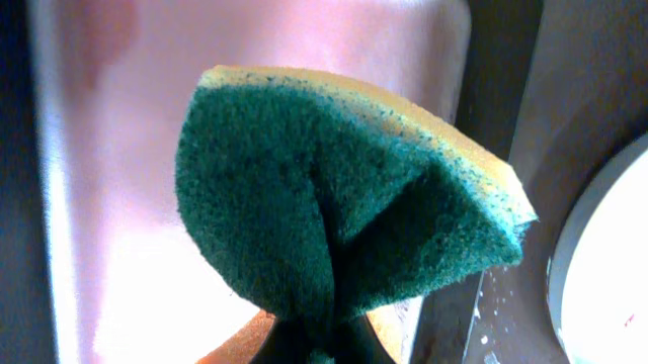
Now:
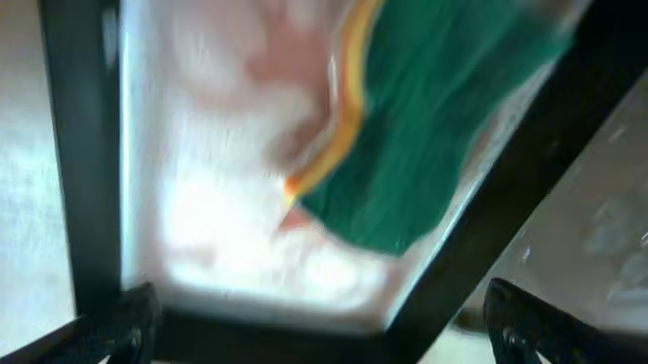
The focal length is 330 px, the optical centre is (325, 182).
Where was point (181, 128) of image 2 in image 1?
[104, 288]
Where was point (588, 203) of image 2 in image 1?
[541, 282]
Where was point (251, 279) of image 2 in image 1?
out of view
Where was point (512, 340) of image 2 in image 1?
on the gripper
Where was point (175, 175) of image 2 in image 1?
[103, 335]
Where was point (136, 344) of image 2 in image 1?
on the gripper
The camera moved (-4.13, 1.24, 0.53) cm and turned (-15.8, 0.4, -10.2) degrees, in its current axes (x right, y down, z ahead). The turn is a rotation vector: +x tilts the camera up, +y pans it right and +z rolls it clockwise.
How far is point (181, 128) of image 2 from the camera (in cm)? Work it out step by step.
In image 1: (104, 288)
Lens distortion: small
With the camera's turn undone = (104, 288) rotated by (15.8, -0.4, 10.2) degrees = (101, 155)
Shift in x = 101 - 181 = -80 px
Pixels from centre = 101 - 325 = -224 px
Depth = (focal length * move right - pixels from centre * move ahead) / shift = (330 * (-4.13) - (-224) * 0.53) / (-80) = (-1362.9 - (-118.72)) / (-80) = -1244.18 / (-80) = 15.6 cm
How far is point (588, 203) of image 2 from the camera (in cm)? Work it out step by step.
In image 1: (541, 282)
Lens distortion: small
With the camera's turn undone = (541, 282) rotated by (15.8, -0.4, 10.2) degrees = (514, 222)
Shift in x = 514 - 588 = -74 px
Pixels from centre = 514 - 325 = 189 px
Depth = (focal length * move right - pixels from centre * move ahead) / shift = (330 * (-4.13) - 189 * 0.53) / (-74) = (-1362.9 - 100.17) / (-74) = -1463.07 / (-74) = 19.8 cm
